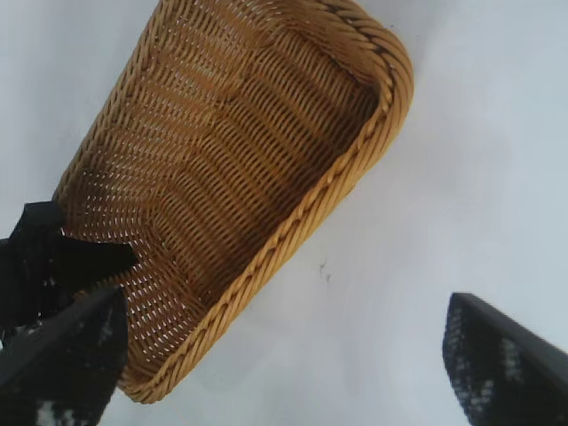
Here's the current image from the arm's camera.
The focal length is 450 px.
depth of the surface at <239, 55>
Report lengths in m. Roughly 0.351 meters from the viewpoint.
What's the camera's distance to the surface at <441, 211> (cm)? The surface at <441, 211> sits about 27.8 centimeters away.
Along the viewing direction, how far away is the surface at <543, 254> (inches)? Somewhere near 9.8 inches.
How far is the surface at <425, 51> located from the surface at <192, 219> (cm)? approx 22.2 centimeters
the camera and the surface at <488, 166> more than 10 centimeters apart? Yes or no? Yes
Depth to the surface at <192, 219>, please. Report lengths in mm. Roughly 384 millimeters.
